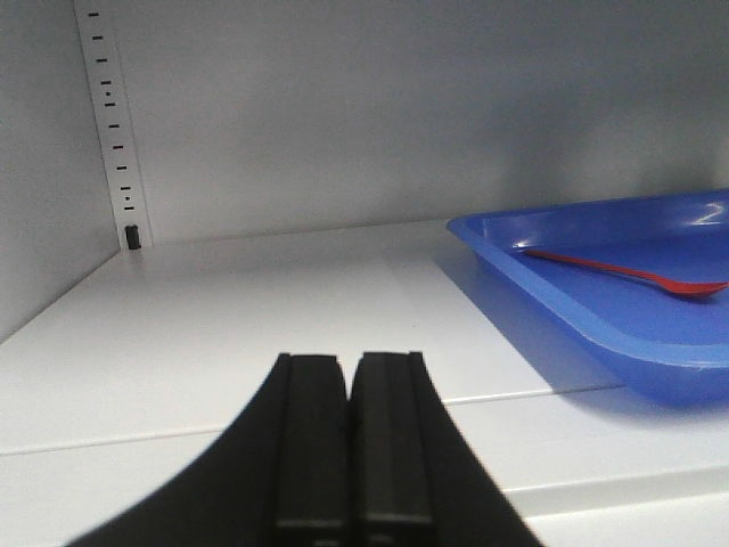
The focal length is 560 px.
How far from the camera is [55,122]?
0.45m

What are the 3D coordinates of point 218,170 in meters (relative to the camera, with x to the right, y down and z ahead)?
(-0.133, -0.077, 0.558)

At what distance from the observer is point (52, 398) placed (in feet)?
0.88

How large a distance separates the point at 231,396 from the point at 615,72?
51.1 cm

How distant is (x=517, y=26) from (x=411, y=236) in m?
0.23

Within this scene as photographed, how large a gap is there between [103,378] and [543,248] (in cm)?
31.4

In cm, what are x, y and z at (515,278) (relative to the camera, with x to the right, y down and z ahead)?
(8.4, 1.6, 29.1)

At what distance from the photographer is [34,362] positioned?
0.31 m

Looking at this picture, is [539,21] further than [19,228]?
Yes

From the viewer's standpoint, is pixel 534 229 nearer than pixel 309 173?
Yes

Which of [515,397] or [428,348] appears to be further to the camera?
[428,348]

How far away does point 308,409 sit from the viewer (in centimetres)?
9.1

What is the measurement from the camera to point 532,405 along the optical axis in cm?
23.2

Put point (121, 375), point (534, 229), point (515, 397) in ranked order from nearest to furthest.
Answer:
1. point (515, 397)
2. point (121, 375)
3. point (534, 229)

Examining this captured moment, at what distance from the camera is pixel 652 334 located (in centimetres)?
27.8

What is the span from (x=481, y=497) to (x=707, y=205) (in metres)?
0.46

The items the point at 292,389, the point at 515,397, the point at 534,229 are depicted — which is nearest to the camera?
the point at 292,389

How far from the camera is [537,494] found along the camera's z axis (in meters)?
0.18

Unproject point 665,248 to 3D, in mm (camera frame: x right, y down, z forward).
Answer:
(228, 1, 412)

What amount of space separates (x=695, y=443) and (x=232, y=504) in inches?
7.61

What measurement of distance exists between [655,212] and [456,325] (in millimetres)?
230

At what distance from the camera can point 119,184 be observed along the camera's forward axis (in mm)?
546

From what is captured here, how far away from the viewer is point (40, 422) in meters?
0.25
